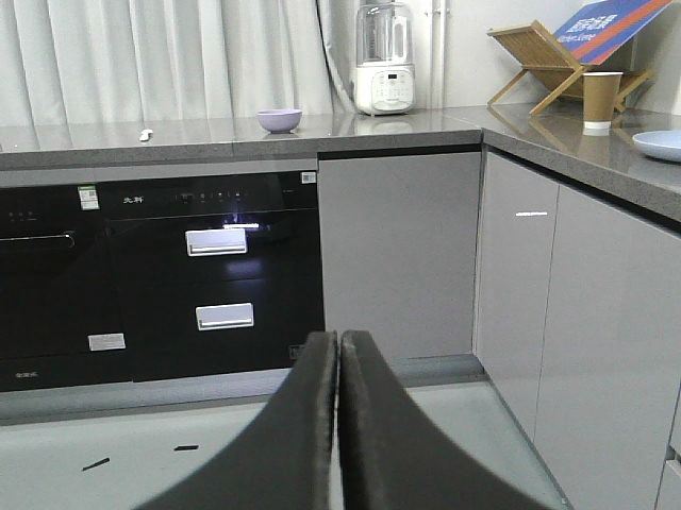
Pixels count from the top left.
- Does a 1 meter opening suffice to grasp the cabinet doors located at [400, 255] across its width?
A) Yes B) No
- A
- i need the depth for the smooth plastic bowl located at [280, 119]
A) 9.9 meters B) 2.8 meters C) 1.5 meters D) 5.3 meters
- C
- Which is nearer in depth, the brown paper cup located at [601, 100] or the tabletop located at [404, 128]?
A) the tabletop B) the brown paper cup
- B
